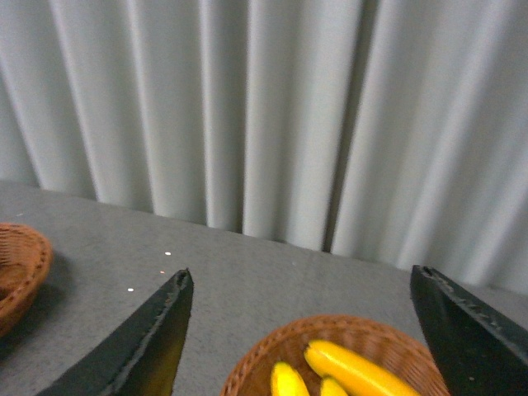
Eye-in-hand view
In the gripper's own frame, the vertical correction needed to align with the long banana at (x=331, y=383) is 26.4 cm down.
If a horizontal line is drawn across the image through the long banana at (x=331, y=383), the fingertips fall above it.
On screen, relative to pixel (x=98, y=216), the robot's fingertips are lower.
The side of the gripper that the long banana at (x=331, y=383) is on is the right.
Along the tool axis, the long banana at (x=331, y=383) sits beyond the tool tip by 12.4 cm.
